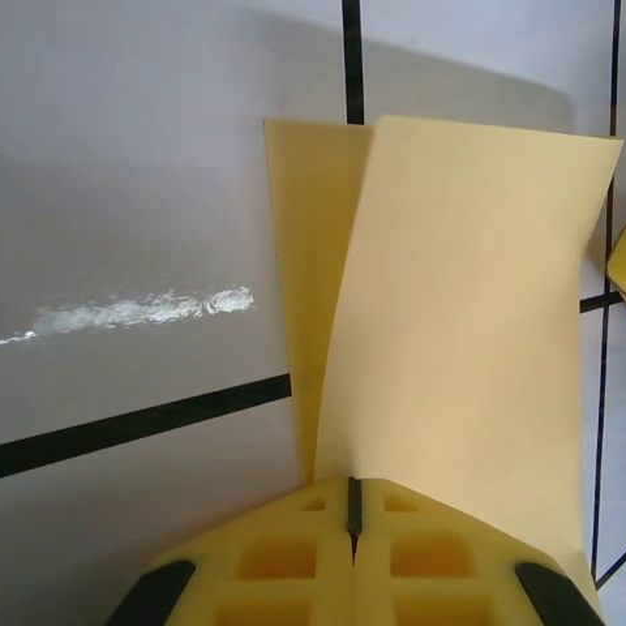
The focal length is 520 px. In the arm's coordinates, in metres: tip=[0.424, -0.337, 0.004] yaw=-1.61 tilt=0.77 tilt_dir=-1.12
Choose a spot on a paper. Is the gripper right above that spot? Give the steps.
Paper: pixel (450, 390)
Spot straight below the gripper: (353, 503)
Gap right in the picture ≈ 0.023 m
Gap up in the picture ≈ 0.017 m
Picture right, in the arm's axes = (cos(yaw), sin(yaw)) = (cos(-1.61), sin(-1.61)) = (-0.039, -0.999)
Picture up, in the arm's axes = (-sin(yaw), cos(yaw)) = (0.999, -0.039)
Move = gap right · picture right + gap up · picture up = 0.023 · (-0.039, -0.999) + 0.017 · (0.999, -0.039) = (0.016, -0.024) m
New position = tip + move = (0.424, -0.337) + (0.016, -0.024) = (0.440, -0.361) m
Length of the move = √(0.016² + (-0.024)²) = 0.029 m
Lined up (within 0.02 m)? 0.029 ≥ 0.02, so no
